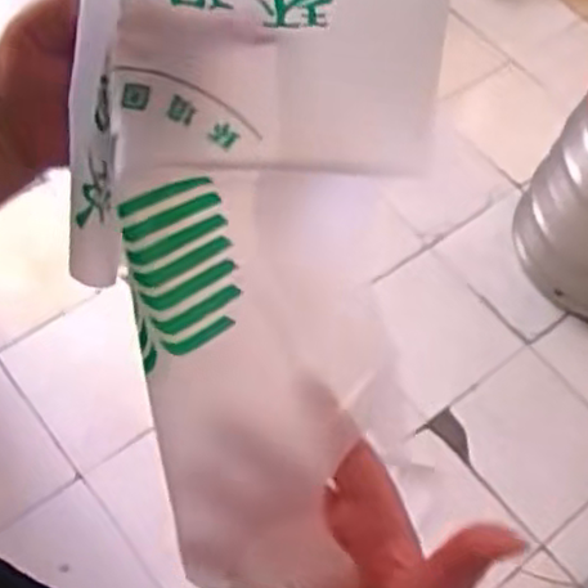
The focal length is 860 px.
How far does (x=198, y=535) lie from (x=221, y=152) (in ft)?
0.548

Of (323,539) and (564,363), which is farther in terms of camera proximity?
(564,363)

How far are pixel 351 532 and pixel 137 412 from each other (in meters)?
1.375

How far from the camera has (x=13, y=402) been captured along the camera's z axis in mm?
1716

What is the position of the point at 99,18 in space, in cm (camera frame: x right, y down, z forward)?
(-8.4, -11.9, 37.1)

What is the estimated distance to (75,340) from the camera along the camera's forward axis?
1780mm

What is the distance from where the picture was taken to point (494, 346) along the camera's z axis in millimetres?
1972

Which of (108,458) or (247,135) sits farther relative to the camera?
(108,458)

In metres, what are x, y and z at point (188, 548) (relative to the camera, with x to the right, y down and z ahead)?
(-0.046, 0.111, 0.373)

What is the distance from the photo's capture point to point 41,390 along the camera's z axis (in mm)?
1732

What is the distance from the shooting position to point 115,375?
5.763ft

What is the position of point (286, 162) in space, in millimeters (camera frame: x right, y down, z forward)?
(-4, -57, 376)

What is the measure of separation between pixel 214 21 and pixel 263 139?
0.210 ft

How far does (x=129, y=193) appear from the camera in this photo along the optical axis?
1.169ft

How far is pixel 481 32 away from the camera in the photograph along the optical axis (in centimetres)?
262.8

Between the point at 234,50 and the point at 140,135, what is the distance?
6.6cm

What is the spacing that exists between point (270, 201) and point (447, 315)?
1.666 m

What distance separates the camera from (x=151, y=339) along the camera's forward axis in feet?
1.170

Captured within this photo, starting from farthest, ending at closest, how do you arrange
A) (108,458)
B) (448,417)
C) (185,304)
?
(448,417) → (108,458) → (185,304)

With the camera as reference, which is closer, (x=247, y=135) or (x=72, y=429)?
(x=247, y=135)

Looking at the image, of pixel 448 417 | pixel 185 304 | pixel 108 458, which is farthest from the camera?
pixel 448 417

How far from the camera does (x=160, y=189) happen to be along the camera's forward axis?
36.3cm

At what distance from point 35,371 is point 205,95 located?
1485mm
